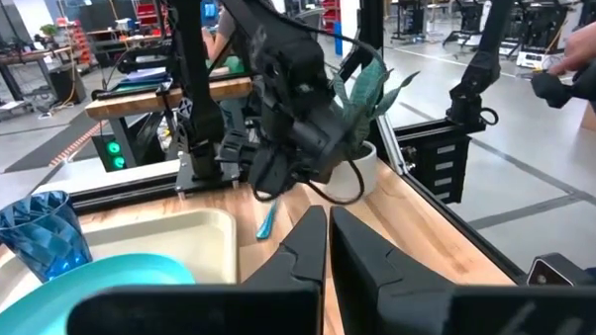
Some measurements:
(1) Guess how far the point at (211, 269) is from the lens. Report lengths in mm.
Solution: 456 mm
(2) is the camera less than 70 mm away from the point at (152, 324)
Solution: yes
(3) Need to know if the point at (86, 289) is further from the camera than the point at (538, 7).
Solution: no
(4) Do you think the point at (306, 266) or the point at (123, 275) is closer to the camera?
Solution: the point at (306, 266)
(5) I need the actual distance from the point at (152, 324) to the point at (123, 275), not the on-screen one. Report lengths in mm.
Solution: 487 mm
